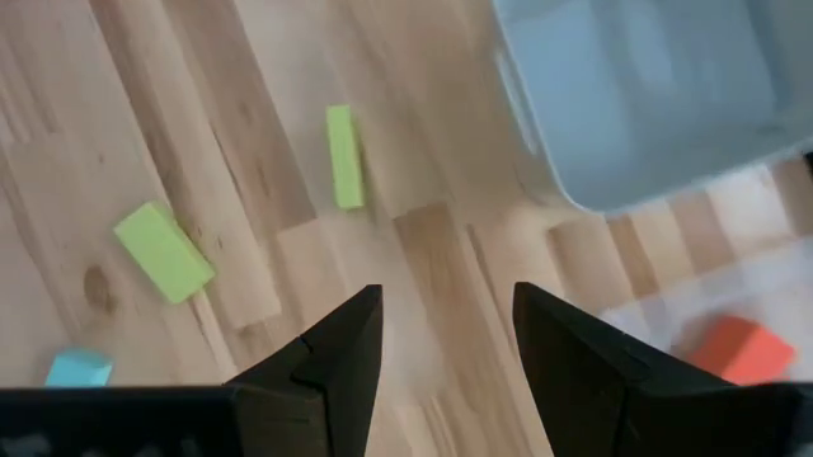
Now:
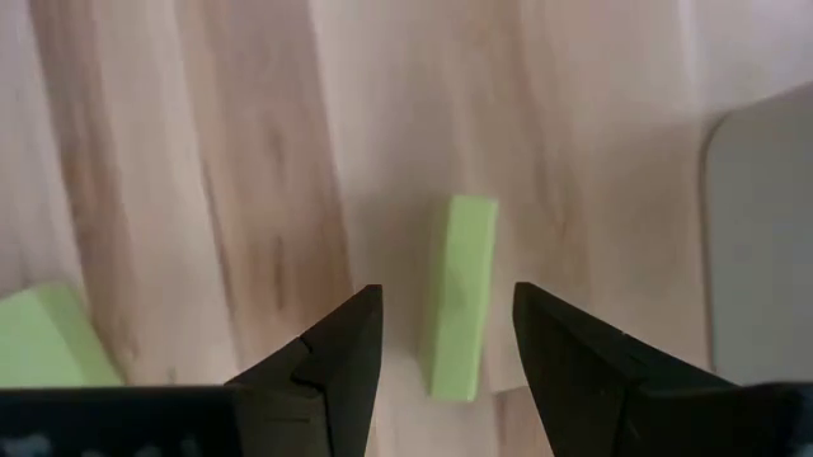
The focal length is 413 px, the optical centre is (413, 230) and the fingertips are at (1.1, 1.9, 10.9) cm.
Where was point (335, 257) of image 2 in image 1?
[287, 158]
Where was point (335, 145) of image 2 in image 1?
[275, 102]
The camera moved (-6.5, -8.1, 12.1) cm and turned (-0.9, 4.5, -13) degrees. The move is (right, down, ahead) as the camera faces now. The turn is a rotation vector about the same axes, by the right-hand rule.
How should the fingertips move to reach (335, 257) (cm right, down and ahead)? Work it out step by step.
In image 1: (287, 158)
Lens distortion: small
With the camera's turn undone = (287, 158) rotated by (0.9, -4.5, 13) degrees = (271, 118)
Disparity in y = 118 - 257 = -139 px
Pixels from centre = 118 - 230 = -112 px
Depth = (focal length * move down - pixels from centre * move ahead) / disparity = (413 * (-8.1) - (-112) * 12.1) / (-139) = (-3345.3 - (-1355.2)) / (-139) = -1990.1 / (-139) = 14.3 cm
Right of the camera = (x - centre x) * depth / focal length = (335 - 413) * 14.3 / 413 = -2.7 cm
Down from the camera = (y - centre y) * depth / focal length = (257 - 230) * 14.3 / 413 = 0.9 cm
From the fingertips = (right, down, depth) - fingertips = (-2.7, 0.9, 14.3) - (1.1, 1.9, 10.9) = (-3.8, -1.0, 3.4) cm
Between the fingers? no
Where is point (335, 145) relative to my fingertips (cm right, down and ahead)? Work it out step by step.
In image 1: (275, 102)
Lens distortion: small
With the camera's turn undone = (275, 102) rotated by (0.9, -4.5, 13) degrees = (272, 59)
Disparity in y = 59 - 145 = -86 px
Pixels from centre = 59 - 230 = -171 px
Depth = (focal length * move down - pixels from centre * move ahead) / disparity = (413 * (-8.1) - (-171) * 12.1) / (-86) = (-3345.3 - (-2069.1)) / (-86) = -1276.2 / (-86) = 14.8 cm
Right of the camera = (x - centre x) * depth / focal length = (335 - 413) * 14.8 / 413 = -2.8 cm
Down from the camera = (y - centre y) * depth / focal length = (145 - 230) * 14.8 / 413 = -3.0 cm
From the fingertips = (right, down, depth) - fingertips = (-2.8, -3.0, 14.8) - (1.1, 1.9, 10.9) = (-3.9, -4.9, 3.9) cm
Between the fingers? no
